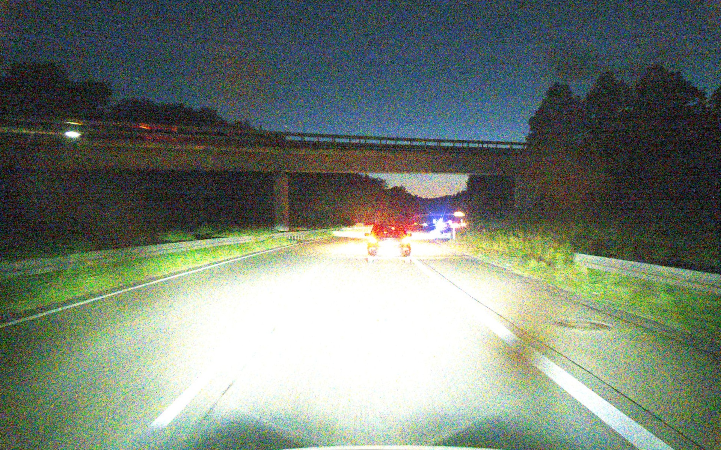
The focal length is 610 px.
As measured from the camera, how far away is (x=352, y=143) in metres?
46.8

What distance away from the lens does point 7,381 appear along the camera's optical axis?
18.7 feet

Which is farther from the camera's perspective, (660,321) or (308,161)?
(308,161)

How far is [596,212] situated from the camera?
2720 cm

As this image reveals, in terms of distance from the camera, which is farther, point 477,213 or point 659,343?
point 477,213

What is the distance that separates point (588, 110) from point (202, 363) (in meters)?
65.9

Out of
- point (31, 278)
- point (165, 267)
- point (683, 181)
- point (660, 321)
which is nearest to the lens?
point (660, 321)

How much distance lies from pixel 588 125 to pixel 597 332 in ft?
204

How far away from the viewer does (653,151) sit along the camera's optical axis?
111 ft

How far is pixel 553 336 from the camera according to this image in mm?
8303

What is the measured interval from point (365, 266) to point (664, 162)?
15.8 meters

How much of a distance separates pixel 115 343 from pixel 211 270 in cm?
1114

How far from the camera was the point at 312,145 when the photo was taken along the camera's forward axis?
45772 mm

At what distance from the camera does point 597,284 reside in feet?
44.3

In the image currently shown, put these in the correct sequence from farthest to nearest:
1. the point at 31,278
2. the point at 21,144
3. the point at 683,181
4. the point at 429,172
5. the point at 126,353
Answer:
the point at 429,172 > the point at 21,144 > the point at 683,181 > the point at 31,278 > the point at 126,353

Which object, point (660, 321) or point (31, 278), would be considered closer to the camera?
point (660, 321)

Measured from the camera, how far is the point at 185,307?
10.6m

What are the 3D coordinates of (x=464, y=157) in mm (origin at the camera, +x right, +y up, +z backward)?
(8008, 4988, -49531)

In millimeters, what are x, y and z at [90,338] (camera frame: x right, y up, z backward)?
(-3514, -1430, -7724)

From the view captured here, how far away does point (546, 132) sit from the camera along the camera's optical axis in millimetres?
65042

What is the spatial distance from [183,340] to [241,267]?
1202cm

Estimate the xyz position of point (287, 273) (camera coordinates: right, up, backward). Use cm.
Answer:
(-230, -146, -1769)

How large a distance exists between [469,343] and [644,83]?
72.4m
